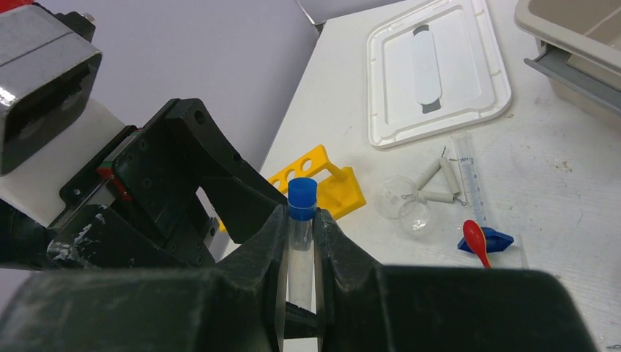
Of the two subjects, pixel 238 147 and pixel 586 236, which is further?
pixel 238 147

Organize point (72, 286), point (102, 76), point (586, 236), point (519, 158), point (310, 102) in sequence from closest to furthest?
point (72, 286)
point (586, 236)
point (519, 158)
point (102, 76)
point (310, 102)

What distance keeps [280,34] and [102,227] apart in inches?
29.24

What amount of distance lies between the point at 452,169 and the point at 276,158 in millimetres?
365

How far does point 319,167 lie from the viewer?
0.47m

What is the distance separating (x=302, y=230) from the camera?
0.14 meters

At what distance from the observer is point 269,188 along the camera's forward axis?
0.613 feet

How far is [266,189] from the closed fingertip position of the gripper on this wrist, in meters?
0.04

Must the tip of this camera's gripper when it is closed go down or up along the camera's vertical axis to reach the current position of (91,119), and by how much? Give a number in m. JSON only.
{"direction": "up", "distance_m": 0.044}

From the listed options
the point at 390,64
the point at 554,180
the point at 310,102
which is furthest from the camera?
the point at 310,102

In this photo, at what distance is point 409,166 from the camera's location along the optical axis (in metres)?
0.49

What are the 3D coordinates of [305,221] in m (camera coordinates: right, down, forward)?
(-0.001, 0.019, 0.136)

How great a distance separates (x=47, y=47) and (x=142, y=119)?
50.3 cm

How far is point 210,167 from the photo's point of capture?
0.17m

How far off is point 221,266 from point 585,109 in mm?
466

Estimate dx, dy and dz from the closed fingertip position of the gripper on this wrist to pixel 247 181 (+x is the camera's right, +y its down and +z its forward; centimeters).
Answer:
(-3.1, -1.5, 3.0)

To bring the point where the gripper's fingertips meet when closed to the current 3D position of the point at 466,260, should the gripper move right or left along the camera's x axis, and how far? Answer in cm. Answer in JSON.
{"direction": "right", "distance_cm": 19.7}

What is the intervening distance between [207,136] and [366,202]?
374 mm

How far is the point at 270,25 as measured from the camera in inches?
29.10

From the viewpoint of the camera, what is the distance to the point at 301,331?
158 millimetres

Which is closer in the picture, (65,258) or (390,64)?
(65,258)

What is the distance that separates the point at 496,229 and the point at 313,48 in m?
0.66

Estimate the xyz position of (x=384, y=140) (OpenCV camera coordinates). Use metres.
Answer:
(0.129, -0.059, 0.534)

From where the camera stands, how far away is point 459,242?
0.37m

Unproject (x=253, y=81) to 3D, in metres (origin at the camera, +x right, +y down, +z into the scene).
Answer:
(-0.125, -0.214, 0.722)

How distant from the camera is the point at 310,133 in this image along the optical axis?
65.7 centimetres

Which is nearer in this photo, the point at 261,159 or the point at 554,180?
the point at 554,180
